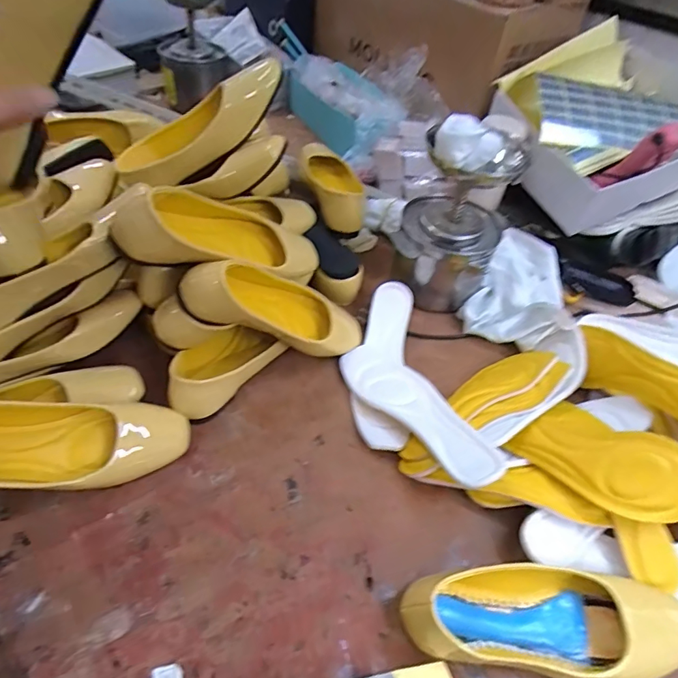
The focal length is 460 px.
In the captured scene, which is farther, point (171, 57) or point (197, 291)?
point (171, 57)

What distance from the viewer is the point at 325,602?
1.328 ft

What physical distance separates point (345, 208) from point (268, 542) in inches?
17.35

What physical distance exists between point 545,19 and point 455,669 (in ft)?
3.156

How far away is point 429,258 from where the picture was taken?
2.007ft

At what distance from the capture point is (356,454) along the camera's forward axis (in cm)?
50.5

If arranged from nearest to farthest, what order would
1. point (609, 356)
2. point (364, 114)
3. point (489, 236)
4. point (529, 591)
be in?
point (529, 591), point (609, 356), point (489, 236), point (364, 114)

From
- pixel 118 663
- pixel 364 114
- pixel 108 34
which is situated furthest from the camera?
pixel 108 34

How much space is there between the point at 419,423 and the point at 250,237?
30.3 centimetres

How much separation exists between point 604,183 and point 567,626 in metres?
0.581

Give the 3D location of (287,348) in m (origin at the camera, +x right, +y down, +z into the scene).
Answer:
(-0.065, 0.012, 0.582)

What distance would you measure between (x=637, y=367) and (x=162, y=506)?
52.8cm

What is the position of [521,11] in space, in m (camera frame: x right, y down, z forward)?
(0.302, -0.543, 0.754)

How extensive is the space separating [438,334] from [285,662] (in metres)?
0.420

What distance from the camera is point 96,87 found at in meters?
1.004

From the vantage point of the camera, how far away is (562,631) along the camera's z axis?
1.311ft

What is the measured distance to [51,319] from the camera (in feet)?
1.651

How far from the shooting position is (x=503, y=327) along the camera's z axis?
0.608 metres

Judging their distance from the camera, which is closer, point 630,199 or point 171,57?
point 630,199

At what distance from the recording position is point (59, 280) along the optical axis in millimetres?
462

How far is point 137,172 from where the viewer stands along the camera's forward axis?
579 millimetres

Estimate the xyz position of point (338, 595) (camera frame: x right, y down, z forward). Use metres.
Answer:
(0.000, 0.230, 0.409)

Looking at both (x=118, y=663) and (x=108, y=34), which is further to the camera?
(x=108, y=34)
